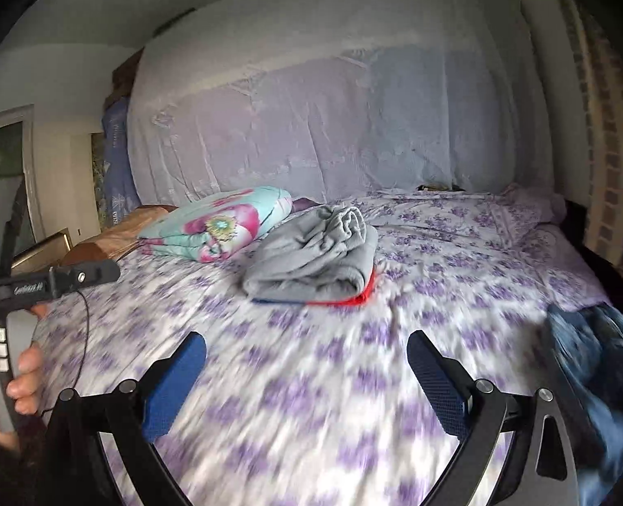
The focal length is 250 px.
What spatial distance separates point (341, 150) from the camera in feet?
2.678

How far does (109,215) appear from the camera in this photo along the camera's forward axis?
1308mm

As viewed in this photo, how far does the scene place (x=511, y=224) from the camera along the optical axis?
21.66 inches

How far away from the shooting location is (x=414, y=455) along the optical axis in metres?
0.167

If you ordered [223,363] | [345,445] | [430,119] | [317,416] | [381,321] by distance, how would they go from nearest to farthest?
[345,445] < [317,416] < [223,363] < [381,321] < [430,119]

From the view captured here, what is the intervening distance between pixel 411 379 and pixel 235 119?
3.310 feet

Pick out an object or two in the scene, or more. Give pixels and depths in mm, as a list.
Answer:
- folded floral blanket (220, 225): 628 mm
- folded grey pants (313, 258): 413 mm

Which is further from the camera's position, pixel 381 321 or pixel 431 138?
pixel 431 138

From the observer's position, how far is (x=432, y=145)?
26.50 inches

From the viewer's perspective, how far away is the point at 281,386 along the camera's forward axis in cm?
27.3

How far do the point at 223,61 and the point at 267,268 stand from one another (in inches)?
37.17

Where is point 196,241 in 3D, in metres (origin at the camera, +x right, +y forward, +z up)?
(-0.315, 0.640, 0.034)

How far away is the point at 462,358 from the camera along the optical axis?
0.277 m

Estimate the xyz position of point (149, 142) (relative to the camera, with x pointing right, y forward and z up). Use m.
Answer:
(-0.792, 0.964, 0.557)

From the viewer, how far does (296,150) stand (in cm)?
87.3

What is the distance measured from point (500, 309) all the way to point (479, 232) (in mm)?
326

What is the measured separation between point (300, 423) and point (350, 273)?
0.229 meters

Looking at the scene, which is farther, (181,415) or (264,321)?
(264,321)
